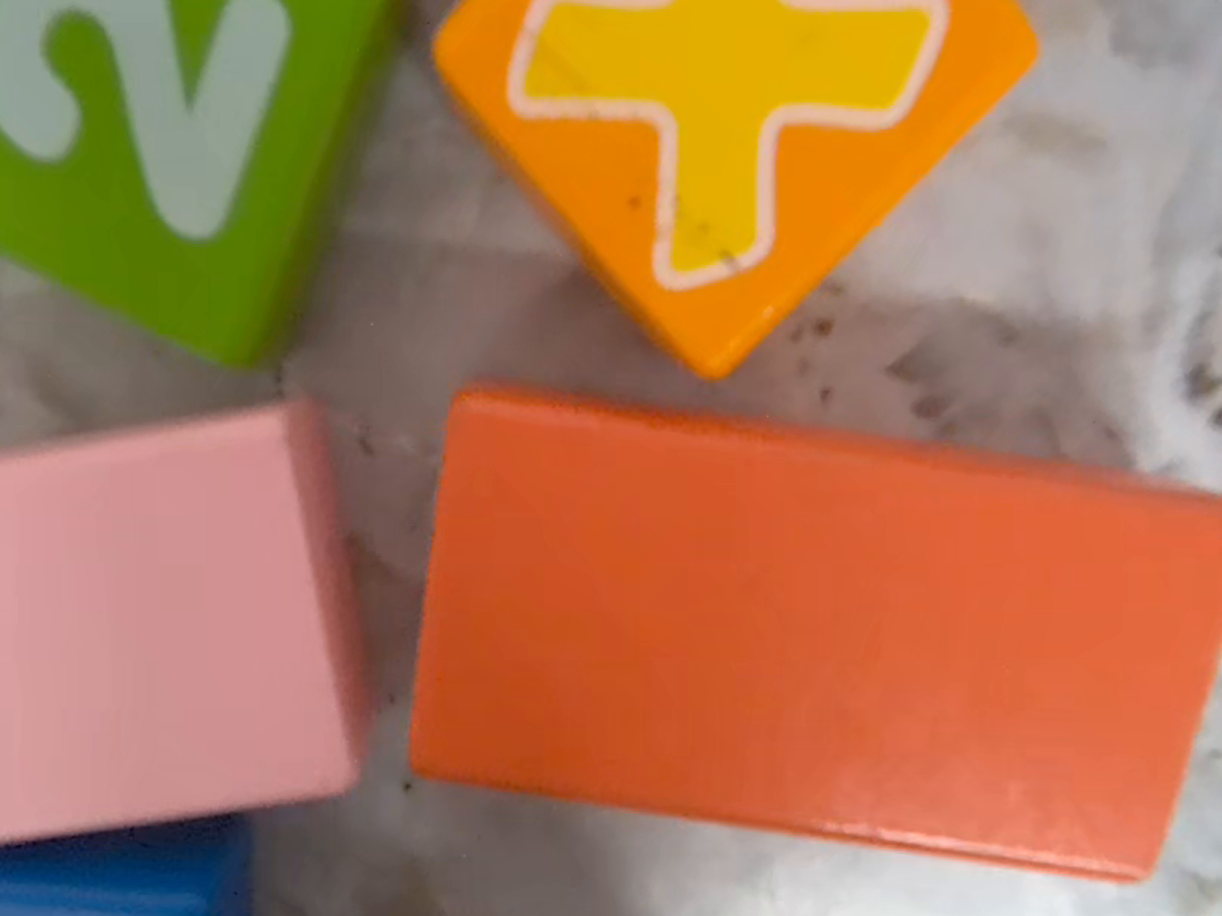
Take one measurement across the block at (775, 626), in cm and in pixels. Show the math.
Actual span: about 5.8 cm
Edge pixels: (430, 577), (1208, 688)
Span in pixels = sqrt((1208 - 430)^2 + (688 - 577)^2) = 786 px
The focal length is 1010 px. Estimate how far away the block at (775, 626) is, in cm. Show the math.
Depth = focal length * actual span / span in pixels = 1010 * 5.8 / 786 = 7.5 cm
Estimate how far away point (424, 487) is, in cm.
8.9
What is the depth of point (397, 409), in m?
0.088
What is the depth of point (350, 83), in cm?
7.0
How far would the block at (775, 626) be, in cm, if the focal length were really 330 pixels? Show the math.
Depth = focal length * actual span / span in pixels = 330 * 5.8 / 786 = 2.4 cm
